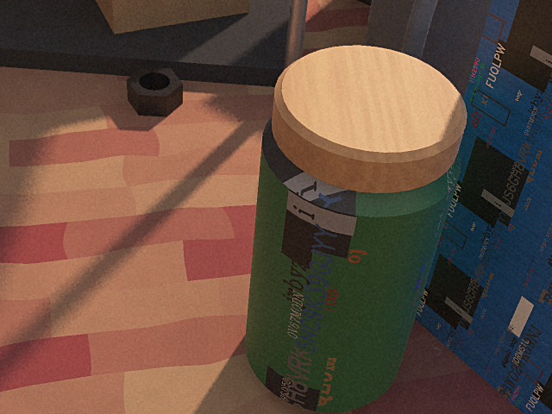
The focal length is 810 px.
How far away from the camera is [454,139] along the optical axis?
227 millimetres

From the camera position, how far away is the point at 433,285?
0.320m

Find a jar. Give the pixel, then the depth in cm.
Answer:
(348, 221), 23.0 cm

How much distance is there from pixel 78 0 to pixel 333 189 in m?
0.311

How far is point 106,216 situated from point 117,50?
12.0 cm

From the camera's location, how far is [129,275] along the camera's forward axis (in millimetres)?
345

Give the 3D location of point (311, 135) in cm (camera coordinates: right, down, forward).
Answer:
(1.0, -2.0, 22.2)

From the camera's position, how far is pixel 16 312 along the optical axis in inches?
12.84

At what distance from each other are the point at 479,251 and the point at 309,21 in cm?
26.0

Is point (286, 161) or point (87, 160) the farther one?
point (87, 160)

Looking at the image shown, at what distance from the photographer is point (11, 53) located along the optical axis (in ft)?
1.451

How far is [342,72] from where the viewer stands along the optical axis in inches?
9.60

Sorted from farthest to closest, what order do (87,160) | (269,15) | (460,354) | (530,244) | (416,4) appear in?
1. (269,15)
2. (87,160)
3. (416,4)
4. (460,354)
5. (530,244)

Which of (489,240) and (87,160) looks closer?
(489,240)

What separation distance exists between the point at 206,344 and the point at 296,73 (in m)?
0.129

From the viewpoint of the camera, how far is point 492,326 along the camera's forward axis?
30.3 cm

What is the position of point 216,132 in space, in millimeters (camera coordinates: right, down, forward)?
(-31, -39, 421)

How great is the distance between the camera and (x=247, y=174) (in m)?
0.399
